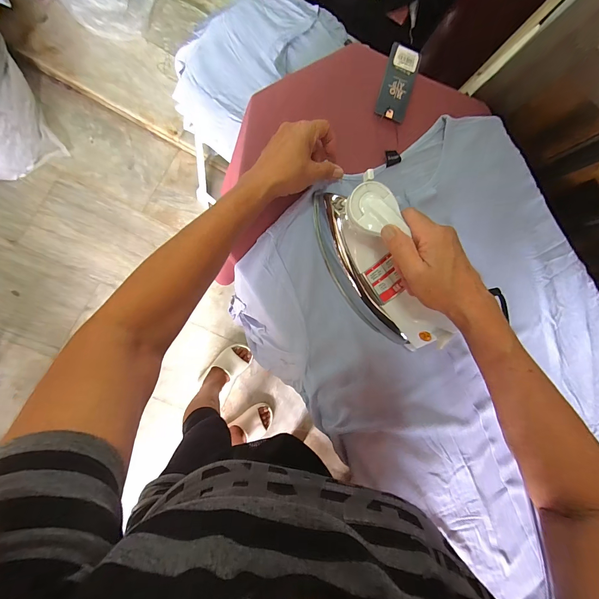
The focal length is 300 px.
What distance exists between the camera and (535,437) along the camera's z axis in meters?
0.27

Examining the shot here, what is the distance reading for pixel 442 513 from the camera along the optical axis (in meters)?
0.42

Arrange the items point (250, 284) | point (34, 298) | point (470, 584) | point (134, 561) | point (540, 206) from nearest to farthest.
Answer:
point (134, 561)
point (470, 584)
point (250, 284)
point (540, 206)
point (34, 298)

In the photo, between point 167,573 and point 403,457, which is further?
point 403,457

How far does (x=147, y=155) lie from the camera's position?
1199 millimetres

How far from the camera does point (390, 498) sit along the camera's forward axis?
0.822 feet

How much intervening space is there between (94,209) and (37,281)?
0.33 meters

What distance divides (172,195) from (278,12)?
73.0 cm

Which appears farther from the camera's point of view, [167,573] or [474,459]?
[474,459]

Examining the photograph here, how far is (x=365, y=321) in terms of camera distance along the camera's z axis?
0.42m

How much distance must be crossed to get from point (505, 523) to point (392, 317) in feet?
1.17

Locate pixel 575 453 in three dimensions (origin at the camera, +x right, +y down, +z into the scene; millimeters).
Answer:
(230, 129, 253)

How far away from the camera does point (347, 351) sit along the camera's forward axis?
41.0 centimetres

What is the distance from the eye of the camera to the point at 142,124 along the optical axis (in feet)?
3.79

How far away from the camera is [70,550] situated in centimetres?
13.7

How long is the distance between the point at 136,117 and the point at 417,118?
1131 millimetres

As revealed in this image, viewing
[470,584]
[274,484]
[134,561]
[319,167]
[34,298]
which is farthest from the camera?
[34,298]

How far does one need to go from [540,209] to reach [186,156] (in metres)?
1.20

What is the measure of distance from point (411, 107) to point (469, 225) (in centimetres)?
19.3

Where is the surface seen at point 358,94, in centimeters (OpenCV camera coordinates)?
(8.5, -29.5, 43.6)

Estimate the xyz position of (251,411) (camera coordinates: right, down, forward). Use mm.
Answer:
(-180, 420, 1134)

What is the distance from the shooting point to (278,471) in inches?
10.15
